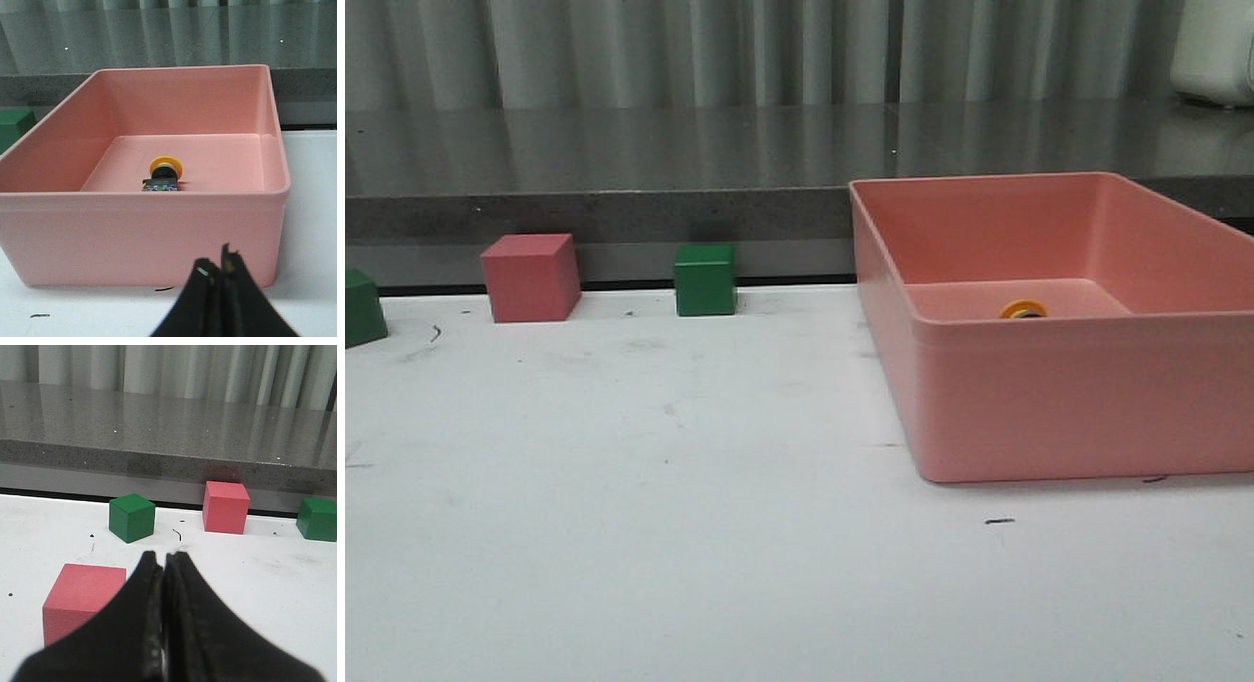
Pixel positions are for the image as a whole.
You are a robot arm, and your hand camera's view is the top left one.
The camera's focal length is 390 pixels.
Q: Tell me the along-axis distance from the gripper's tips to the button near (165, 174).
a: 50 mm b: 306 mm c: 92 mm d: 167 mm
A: b
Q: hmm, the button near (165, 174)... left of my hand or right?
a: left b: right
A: a
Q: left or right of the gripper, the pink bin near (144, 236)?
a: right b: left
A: b
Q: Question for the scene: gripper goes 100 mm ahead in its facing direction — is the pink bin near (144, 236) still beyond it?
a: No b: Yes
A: b
